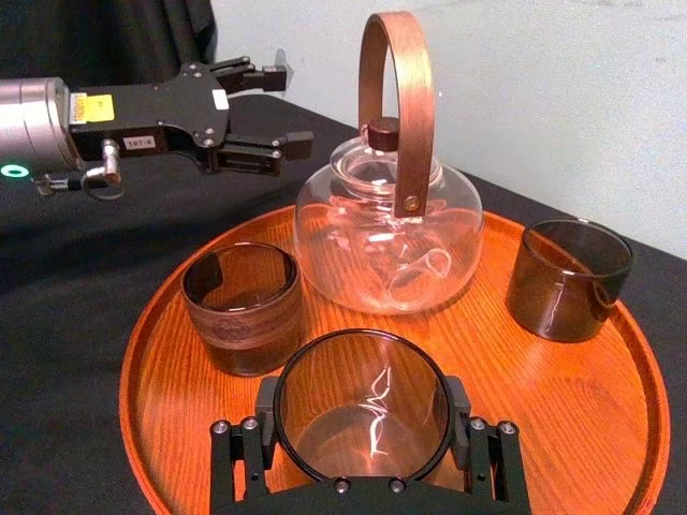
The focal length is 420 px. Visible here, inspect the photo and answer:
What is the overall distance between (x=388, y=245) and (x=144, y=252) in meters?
0.246

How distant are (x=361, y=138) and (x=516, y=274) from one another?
0.471 feet

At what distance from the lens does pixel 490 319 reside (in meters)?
0.298

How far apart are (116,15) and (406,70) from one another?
83.3 centimetres

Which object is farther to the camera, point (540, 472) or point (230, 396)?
point (230, 396)

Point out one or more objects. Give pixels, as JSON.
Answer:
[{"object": "glass", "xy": [361, 406]}]

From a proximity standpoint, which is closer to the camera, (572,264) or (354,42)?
(572,264)

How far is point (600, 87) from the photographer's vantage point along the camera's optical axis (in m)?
0.358

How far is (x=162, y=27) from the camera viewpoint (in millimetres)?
799

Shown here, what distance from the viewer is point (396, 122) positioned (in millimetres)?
280

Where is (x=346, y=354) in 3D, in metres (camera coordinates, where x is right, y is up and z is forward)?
(0.000, -0.040, 0.189)

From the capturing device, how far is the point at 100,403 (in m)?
0.258

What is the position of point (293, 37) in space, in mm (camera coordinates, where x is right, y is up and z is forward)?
(-83, 360, 664)

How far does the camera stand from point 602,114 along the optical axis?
1.196ft

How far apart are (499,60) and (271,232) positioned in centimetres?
28.4

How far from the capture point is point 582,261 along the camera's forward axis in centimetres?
29.5

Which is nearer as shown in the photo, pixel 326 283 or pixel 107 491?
pixel 107 491

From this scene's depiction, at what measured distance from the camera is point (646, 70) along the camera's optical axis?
328 millimetres
